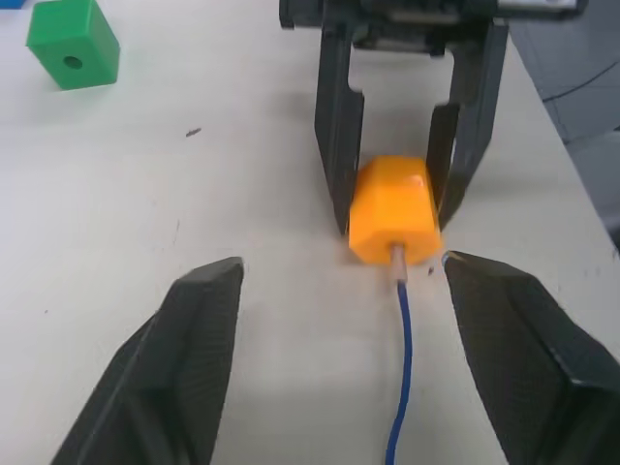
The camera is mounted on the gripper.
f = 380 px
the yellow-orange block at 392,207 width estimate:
2.7 cm.
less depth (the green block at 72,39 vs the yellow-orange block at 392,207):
The yellow-orange block.
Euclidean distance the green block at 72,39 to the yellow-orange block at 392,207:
15.9 cm.
